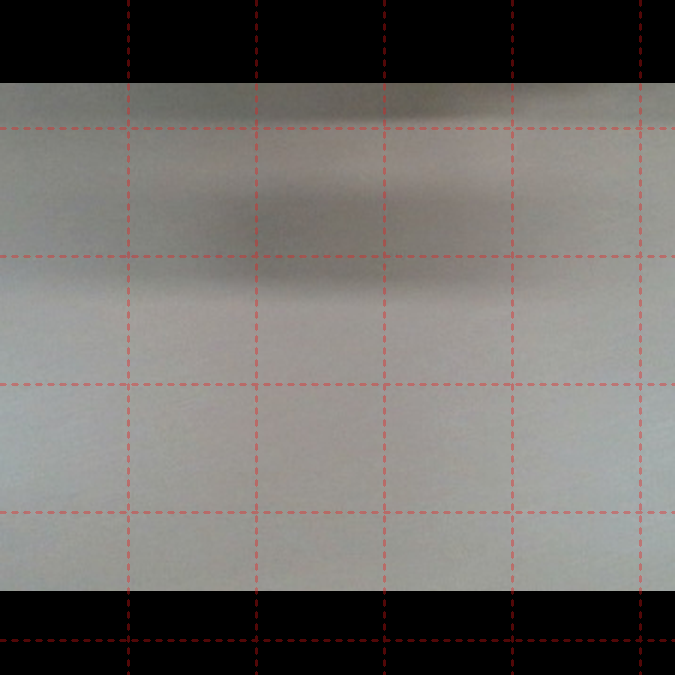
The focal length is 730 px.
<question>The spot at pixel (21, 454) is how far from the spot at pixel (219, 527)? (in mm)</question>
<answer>71</answer>
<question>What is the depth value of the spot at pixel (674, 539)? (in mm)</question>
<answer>213</answer>
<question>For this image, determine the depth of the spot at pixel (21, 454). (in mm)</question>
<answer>248</answer>
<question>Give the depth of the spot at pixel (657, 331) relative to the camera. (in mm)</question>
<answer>215</answer>
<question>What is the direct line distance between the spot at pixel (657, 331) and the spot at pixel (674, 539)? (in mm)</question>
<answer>61</answer>
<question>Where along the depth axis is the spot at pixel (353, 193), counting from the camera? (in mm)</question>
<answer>231</answer>
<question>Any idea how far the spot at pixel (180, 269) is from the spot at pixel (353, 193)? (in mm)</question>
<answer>62</answer>
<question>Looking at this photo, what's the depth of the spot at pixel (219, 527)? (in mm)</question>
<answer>236</answer>
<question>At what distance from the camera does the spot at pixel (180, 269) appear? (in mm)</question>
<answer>240</answer>
